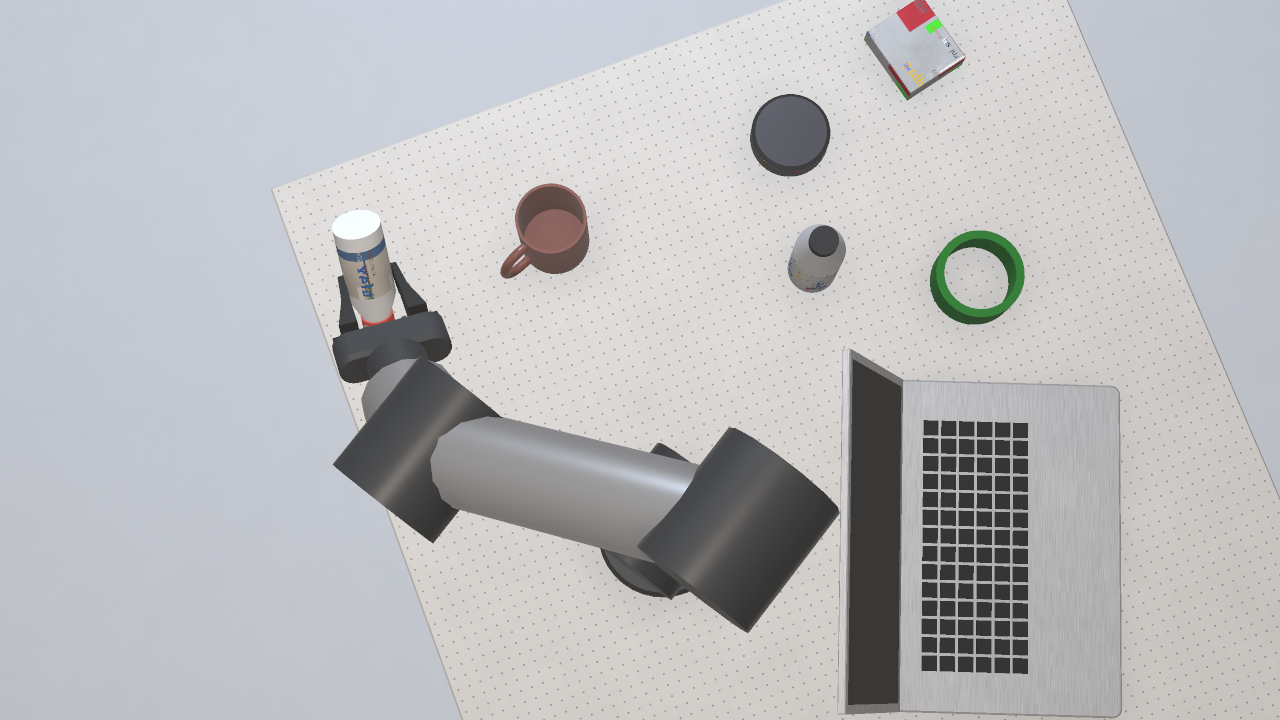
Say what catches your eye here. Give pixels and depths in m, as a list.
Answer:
- bottle (365, 265): 1.796 m
- laptop (978, 547): 2.129 m

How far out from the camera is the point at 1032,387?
2.155 m

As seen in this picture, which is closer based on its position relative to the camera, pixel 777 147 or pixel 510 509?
pixel 510 509

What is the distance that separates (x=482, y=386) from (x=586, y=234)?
0.202 meters

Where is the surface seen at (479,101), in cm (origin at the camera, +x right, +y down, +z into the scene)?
(-24.7, -39.7, 311.3)

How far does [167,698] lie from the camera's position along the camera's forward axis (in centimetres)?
297.9

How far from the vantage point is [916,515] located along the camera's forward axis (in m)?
2.135

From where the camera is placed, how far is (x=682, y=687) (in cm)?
212.0

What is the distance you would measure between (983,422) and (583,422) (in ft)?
1.394

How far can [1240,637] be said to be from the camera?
2.128 metres

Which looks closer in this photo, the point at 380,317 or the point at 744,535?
the point at 744,535

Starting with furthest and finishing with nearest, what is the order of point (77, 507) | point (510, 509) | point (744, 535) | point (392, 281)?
point (77, 507) → point (392, 281) → point (510, 509) → point (744, 535)

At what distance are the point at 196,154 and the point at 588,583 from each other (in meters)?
1.274

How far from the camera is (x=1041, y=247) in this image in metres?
2.190

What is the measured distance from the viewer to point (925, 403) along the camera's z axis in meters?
2.153

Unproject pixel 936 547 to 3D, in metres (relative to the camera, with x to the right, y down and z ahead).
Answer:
(0.312, 0.197, 2.129)

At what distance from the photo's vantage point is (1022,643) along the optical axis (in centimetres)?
211.4

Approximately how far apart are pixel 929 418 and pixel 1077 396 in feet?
0.524
